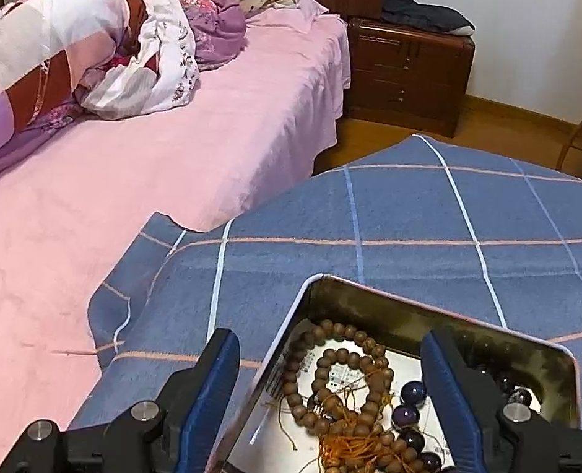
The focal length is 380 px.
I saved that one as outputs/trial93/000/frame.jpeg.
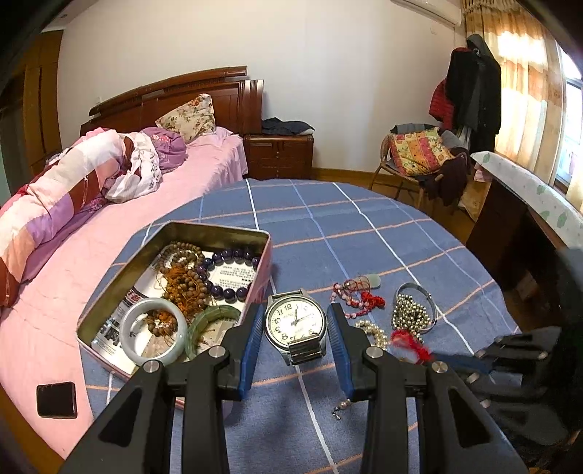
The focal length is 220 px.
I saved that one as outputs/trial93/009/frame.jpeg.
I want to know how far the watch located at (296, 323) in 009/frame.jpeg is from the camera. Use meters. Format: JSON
{"answer_m": 0.115}
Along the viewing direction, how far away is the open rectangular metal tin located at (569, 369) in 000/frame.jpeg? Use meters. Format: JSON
{"answer_m": 0.145}
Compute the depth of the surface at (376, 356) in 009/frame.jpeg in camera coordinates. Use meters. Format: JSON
{"answer_m": 0.074}
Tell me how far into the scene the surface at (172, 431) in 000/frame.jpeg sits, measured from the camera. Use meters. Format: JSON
{"answer_m": 0.072}
